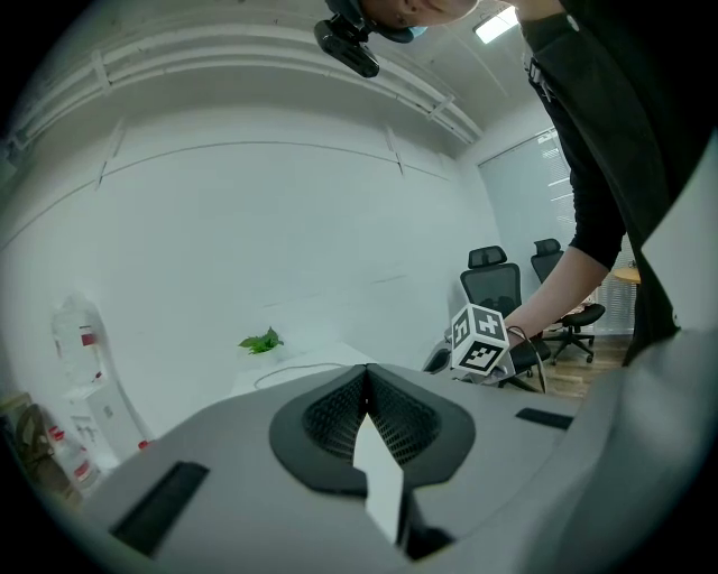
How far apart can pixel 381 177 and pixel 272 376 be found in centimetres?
159.4

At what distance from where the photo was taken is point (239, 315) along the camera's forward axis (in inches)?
30.45

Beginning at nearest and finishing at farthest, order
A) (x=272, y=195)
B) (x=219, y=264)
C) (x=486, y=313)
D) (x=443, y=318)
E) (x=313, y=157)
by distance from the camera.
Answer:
(x=486, y=313)
(x=219, y=264)
(x=272, y=195)
(x=313, y=157)
(x=443, y=318)

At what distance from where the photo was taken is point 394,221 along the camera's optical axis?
1314mm

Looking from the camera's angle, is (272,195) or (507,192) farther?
(507,192)

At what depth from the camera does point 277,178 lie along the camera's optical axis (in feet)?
2.983

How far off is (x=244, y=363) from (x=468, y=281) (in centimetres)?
177.7

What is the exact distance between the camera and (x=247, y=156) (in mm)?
815

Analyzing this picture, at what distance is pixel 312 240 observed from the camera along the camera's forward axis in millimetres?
994

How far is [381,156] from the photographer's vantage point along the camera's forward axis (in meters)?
1.342

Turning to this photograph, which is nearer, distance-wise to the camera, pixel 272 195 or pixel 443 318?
pixel 272 195

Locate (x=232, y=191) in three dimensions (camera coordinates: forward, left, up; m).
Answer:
(0.778, 0.758, 0.557)

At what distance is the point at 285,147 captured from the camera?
93.8 centimetres

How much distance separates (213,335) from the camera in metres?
0.697

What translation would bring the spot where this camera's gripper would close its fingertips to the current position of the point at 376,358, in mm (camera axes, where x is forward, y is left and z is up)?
(1022, -93, -455)

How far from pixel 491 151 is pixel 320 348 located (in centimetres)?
301.6

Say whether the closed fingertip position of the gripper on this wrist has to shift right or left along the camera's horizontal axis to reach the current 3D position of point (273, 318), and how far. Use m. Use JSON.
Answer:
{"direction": "left", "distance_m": 0.492}

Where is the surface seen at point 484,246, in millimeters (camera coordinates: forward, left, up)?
(2106, -1756, 573)

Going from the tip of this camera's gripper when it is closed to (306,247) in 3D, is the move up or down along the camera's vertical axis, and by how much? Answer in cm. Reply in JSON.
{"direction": "up", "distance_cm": 28.5}

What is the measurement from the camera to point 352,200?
1151 millimetres

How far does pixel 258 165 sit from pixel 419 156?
5.537 feet

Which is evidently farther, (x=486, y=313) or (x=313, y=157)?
(x=313, y=157)

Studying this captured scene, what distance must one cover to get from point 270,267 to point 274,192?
476 millimetres

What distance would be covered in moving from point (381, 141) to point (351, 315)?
5.458ft

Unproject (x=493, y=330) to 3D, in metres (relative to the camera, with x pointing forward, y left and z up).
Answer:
(0.207, -0.190, -0.065)

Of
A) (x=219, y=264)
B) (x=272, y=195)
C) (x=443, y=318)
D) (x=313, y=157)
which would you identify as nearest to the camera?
(x=219, y=264)

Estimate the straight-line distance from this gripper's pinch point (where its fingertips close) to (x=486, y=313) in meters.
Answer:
0.223
